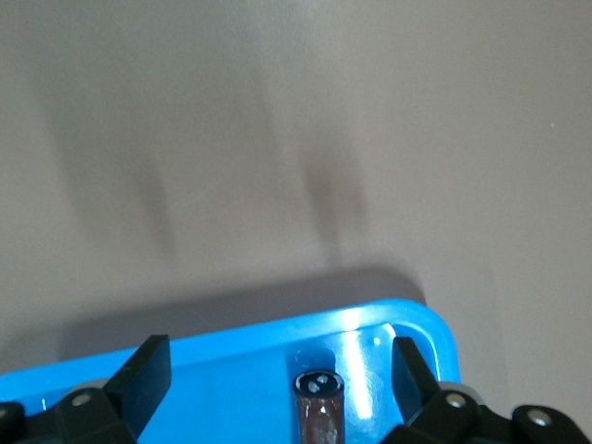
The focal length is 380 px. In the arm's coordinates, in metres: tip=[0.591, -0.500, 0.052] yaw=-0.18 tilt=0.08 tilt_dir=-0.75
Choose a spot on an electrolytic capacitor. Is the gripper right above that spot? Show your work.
Electrolytic capacitor: at (317, 406)
Where the gripper would land: (280, 330)
Error right in the image ≈ 0.019 m
Error up in the image ≈ -0.045 m
Image right, in the arm's axes = (cos(yaw), sin(yaw)) = (cos(-0.18), sin(-0.18)) = (0.984, -0.179)
Image up, in the arm's axes = (-sin(yaw), cos(yaw)) = (0.179, 0.984)
Move = error right · image right + error up · image up = 0.019 · (0.984, -0.179) + (-0.045) · (0.179, 0.984) = (0.011, -0.048) m
Target = tip + move = (0.591, -0.500) + (0.011, -0.048) = (0.602, -0.548) m
Distance to move = √(0.011² + (-0.048)²) = 0.049 m
Lined up (within 0.02 m)? 0.049 ≥ 0.02, so no
